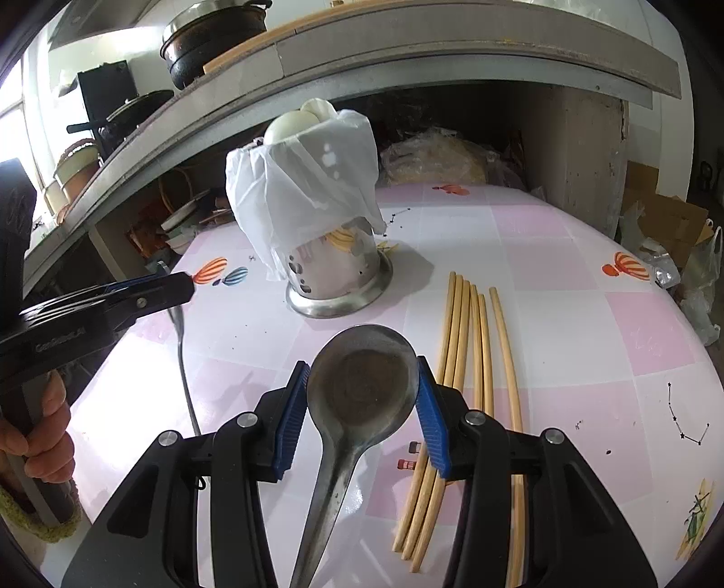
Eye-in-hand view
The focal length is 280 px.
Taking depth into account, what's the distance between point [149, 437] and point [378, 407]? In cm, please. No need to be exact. 25 cm
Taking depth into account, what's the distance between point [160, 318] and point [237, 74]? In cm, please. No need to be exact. 38 cm
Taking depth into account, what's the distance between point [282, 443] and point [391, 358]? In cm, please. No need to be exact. 5 cm
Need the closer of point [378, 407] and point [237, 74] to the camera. It's point [378, 407].
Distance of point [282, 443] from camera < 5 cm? No.
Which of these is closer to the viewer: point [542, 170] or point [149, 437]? Closer: point [149, 437]
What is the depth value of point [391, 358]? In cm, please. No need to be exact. I'd say 11 cm.
